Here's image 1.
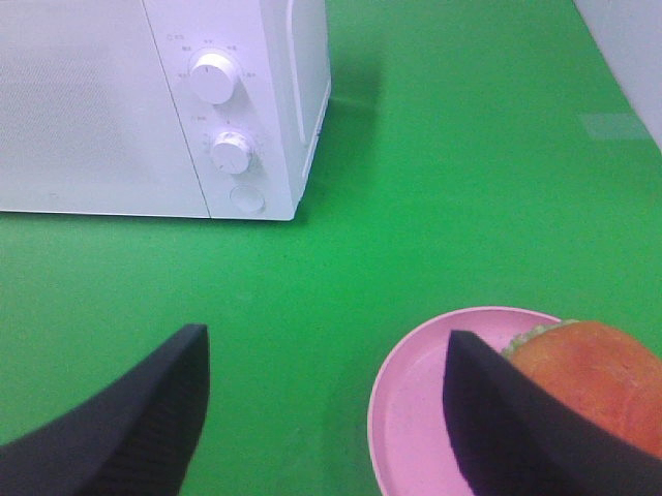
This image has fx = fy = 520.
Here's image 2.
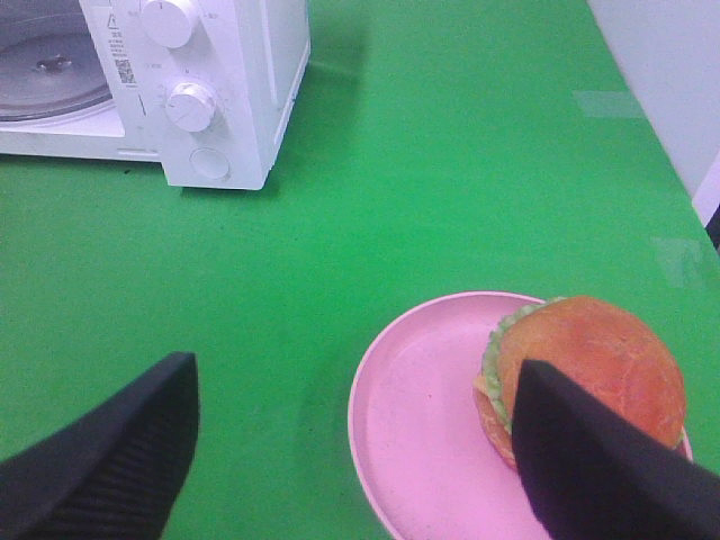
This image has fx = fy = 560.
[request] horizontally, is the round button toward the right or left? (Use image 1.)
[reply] left
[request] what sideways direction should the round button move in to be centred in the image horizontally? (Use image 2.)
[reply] right
